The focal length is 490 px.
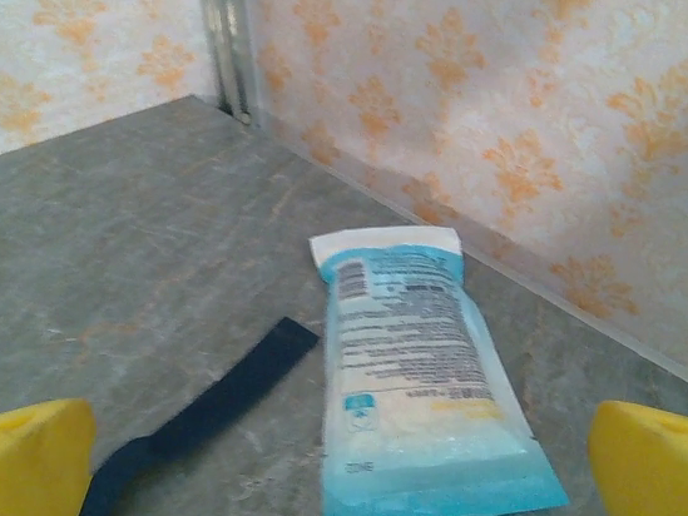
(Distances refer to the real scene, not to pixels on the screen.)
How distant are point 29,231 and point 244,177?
157 millimetres

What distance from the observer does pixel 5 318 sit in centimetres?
27.7

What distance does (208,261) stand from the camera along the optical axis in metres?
0.31

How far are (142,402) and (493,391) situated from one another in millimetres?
167

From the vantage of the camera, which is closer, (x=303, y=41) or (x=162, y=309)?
(x=162, y=309)

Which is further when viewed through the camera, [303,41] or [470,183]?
[303,41]

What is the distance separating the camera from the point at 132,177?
0.39 m

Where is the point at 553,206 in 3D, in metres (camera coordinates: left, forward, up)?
(-0.139, 0.325, 0.035)

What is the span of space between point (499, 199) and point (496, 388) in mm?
168

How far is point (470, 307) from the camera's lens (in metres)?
0.27

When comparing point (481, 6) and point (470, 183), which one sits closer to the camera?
point (481, 6)

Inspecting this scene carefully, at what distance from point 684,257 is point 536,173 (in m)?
0.10

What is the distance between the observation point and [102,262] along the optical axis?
1.028ft

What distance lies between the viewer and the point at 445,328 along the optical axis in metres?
0.25

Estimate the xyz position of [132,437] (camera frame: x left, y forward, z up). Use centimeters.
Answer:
(9.6, 22.2, -8.1)

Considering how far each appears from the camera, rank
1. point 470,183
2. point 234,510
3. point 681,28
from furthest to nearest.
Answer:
point 470,183, point 681,28, point 234,510

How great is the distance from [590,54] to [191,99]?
393mm

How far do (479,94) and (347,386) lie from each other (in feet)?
0.71

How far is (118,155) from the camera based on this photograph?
420mm

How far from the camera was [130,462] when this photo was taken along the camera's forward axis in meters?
0.21

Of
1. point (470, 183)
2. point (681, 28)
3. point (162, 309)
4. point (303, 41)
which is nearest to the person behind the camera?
point (681, 28)

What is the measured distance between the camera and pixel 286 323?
0.27 m

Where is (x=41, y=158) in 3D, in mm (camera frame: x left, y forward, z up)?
(263, 420, 87)
